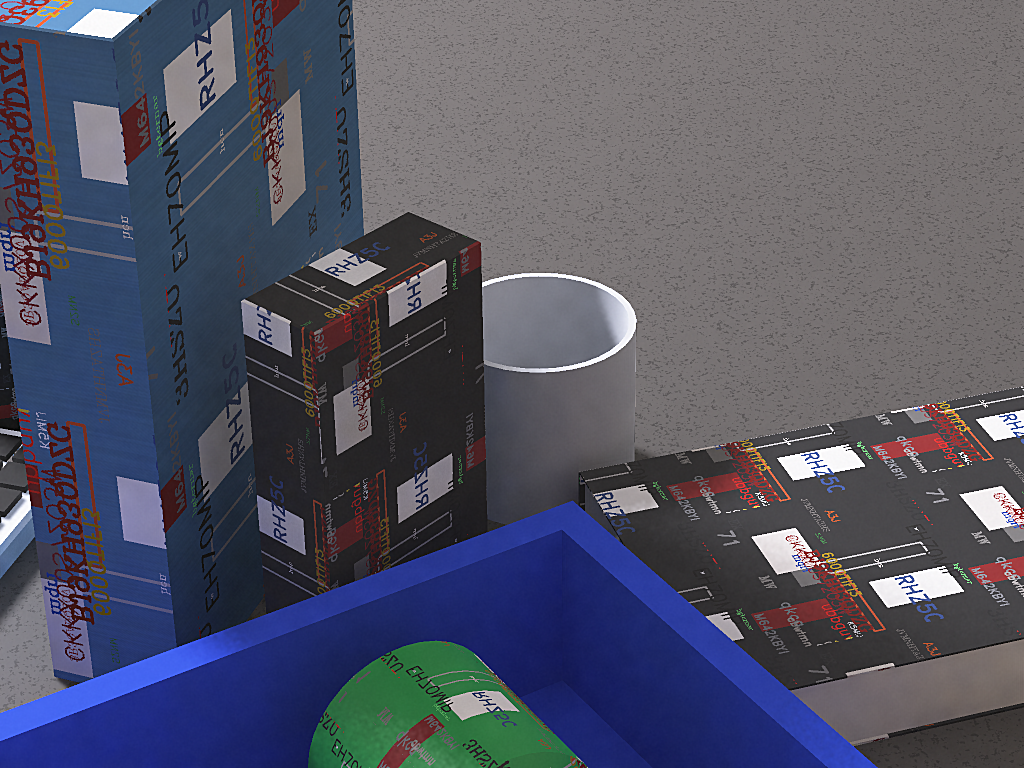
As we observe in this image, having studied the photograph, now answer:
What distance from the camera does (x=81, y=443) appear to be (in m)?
0.94

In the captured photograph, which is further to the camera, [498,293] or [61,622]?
[498,293]

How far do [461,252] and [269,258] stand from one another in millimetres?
97

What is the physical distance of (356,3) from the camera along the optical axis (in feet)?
5.13

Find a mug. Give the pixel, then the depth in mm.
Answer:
(559,403), 1063 mm

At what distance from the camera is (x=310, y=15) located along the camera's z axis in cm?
99.7

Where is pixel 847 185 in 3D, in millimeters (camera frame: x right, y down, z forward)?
(177, -105, 1356)

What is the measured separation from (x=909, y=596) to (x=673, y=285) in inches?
12.37

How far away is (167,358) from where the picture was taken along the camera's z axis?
92.8cm

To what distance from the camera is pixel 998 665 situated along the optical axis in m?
0.98

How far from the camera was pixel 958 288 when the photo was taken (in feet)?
4.14

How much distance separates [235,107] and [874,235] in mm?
463

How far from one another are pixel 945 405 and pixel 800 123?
347 mm

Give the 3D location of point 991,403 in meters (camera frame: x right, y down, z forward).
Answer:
(0.207, 0.008, 1.109)

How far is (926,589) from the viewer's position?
39.23 inches

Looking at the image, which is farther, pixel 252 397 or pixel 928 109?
pixel 928 109

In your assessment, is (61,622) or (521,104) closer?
(61,622)

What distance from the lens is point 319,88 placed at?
1018mm
